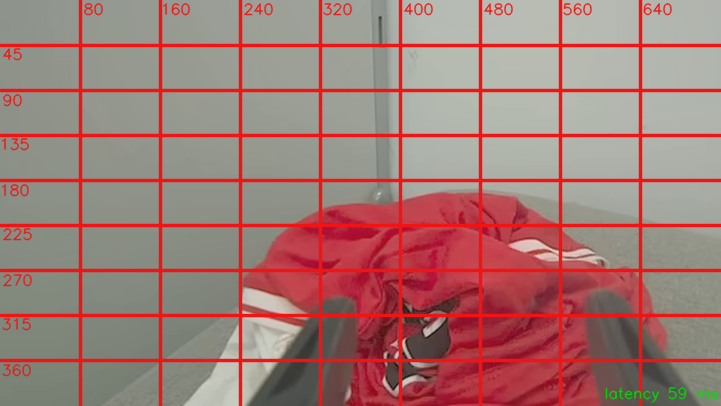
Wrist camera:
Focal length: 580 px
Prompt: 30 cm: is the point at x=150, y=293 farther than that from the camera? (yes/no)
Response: yes

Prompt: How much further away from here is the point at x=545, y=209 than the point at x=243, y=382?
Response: approximately 22 cm

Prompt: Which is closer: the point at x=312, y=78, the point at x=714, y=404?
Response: the point at x=714, y=404

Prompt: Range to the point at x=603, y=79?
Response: approximately 63 cm

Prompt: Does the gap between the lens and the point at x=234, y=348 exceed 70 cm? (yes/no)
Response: no

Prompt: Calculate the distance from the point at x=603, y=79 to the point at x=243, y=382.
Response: approximately 52 cm

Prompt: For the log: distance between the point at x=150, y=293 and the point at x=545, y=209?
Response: approximately 37 cm

